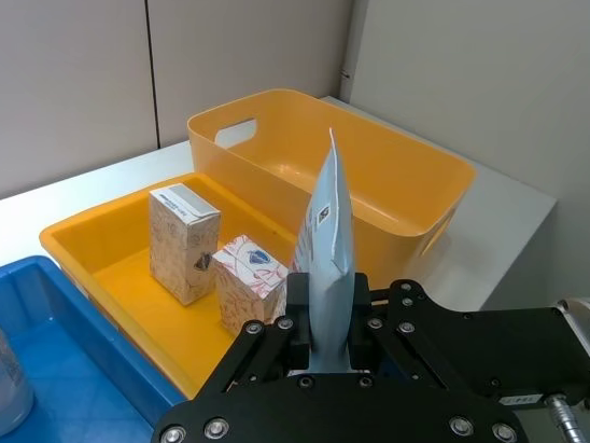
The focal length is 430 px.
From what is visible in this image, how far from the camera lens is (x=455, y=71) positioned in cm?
66.4

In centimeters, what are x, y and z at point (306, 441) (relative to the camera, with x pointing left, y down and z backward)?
(-0.3, 5.3, -10.0)

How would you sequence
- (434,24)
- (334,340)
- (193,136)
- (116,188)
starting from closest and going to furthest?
(334,340)
(193,136)
(116,188)
(434,24)

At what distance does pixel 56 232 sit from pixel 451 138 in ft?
1.98

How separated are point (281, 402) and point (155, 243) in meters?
0.30

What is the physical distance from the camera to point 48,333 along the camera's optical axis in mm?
354

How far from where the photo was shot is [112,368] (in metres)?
0.31

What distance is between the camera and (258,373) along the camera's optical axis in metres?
0.14

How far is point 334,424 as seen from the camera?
10.5cm

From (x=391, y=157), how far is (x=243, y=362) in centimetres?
41.4

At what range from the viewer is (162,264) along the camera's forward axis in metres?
0.40

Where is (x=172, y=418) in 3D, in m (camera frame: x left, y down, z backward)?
(0.032, 0.052, -0.111)

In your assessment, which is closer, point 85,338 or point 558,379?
point 558,379

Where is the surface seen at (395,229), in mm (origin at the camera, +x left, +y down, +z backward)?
(-127, 10, -531)

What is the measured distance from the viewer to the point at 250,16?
0.62 m

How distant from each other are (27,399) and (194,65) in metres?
0.45

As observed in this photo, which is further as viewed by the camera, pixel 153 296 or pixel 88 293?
pixel 153 296

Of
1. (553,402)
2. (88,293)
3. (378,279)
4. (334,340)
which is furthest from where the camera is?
(378,279)

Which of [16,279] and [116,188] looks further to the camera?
[116,188]

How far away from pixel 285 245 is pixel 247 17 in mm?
384

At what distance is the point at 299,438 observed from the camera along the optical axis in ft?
0.33

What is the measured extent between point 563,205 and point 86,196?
26.36 inches

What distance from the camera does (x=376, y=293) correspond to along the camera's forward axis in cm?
22.4
